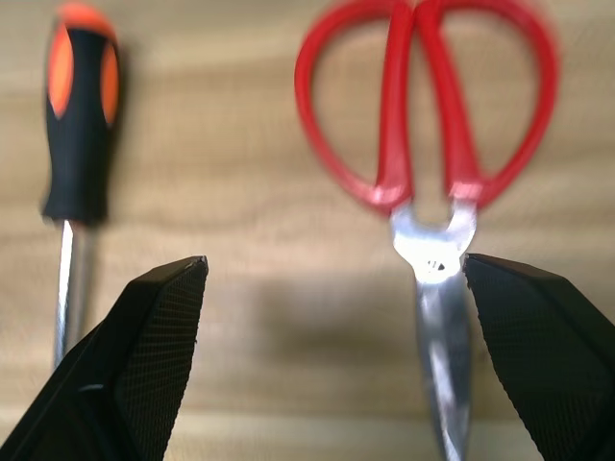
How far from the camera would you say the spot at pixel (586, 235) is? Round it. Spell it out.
Five inches.
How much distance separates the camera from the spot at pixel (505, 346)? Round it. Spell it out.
Three inches.
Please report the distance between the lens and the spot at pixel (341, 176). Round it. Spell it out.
Five inches.
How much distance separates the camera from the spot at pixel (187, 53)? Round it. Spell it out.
Six inches.
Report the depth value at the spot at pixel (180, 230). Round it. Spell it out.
Six inches.
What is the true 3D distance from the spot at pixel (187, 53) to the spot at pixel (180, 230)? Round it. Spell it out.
Three inches.
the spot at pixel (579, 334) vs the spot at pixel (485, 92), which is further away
The spot at pixel (485, 92).
